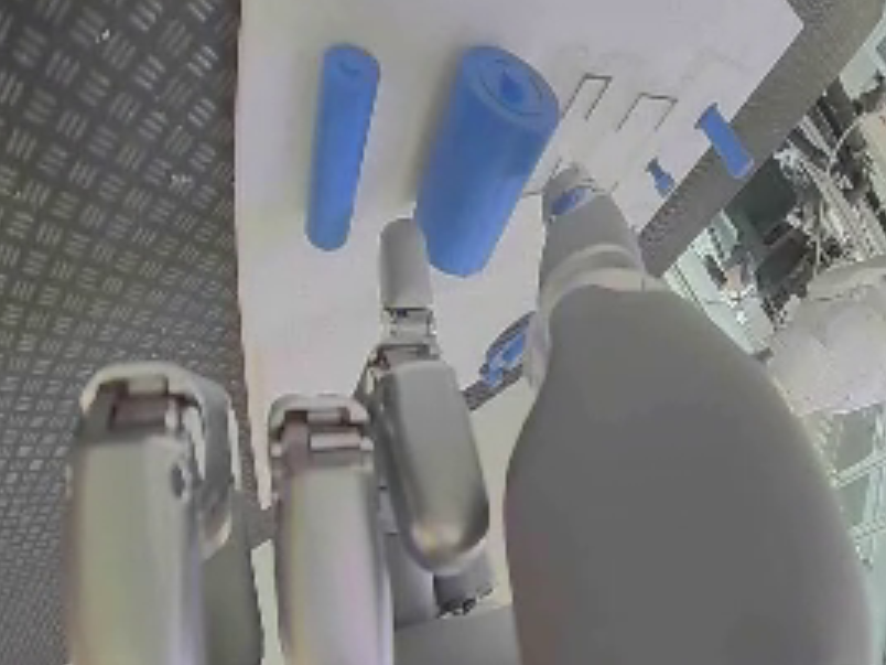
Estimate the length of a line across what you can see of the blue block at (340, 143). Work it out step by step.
Actual size: about 5.1 cm
Endpoints: (327, 250), (353, 46)
Apparent size = sqrt((353 - 327)^2 + (250 - 46)^2) = 206 px
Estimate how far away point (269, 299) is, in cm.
15.5
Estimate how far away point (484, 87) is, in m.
0.118
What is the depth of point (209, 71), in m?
0.083
